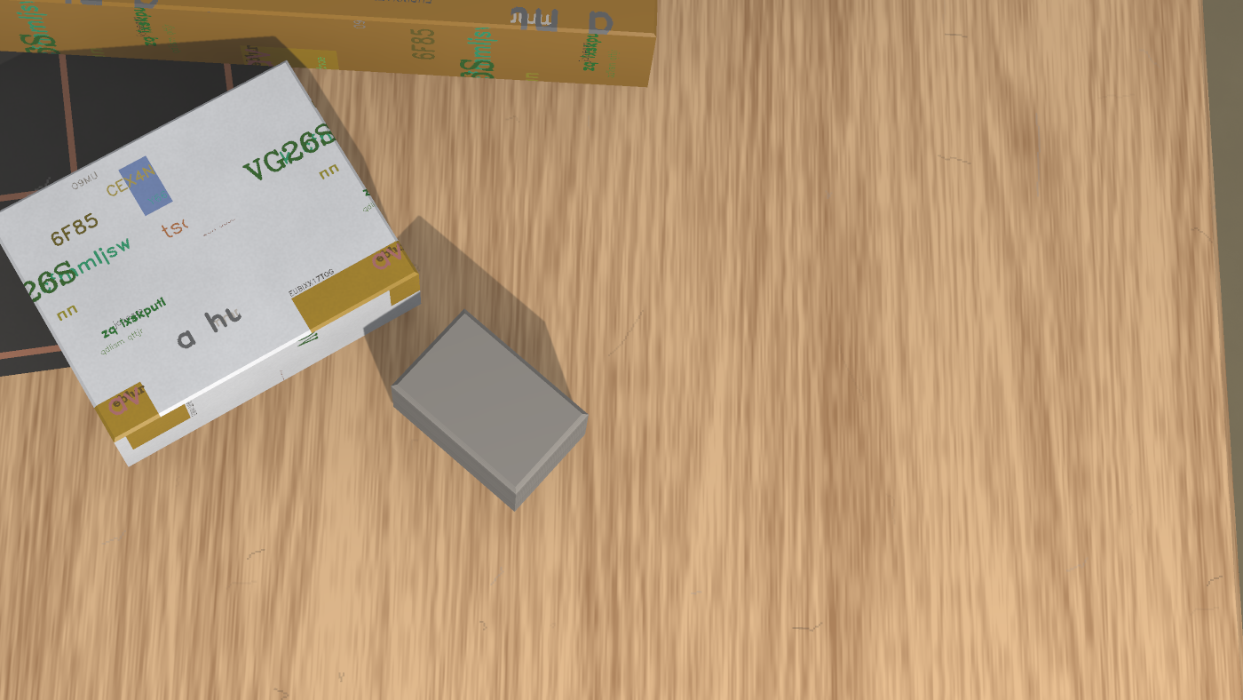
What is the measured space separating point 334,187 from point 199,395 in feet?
0.213

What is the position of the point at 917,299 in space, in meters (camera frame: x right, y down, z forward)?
(0.081, -0.014, 0.629)

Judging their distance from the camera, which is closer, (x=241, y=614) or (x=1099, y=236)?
(x=241, y=614)

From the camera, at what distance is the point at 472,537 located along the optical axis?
60.2 cm

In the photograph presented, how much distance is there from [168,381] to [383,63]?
112mm

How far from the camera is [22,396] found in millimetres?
606

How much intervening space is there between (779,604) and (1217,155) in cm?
102.3

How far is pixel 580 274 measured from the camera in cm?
62.5

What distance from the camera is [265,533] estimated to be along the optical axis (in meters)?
0.599

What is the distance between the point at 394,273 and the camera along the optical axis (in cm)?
59.4

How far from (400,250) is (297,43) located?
6.9 centimetres

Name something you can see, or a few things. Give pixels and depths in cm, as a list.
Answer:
- box [208, 261]: 59.1 cm

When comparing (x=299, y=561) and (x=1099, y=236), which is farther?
(x=1099, y=236)

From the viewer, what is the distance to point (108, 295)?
0.587m

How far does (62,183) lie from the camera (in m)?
0.595

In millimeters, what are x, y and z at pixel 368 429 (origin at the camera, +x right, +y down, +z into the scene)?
(-67, 21, 609)

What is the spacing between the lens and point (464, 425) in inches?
23.15
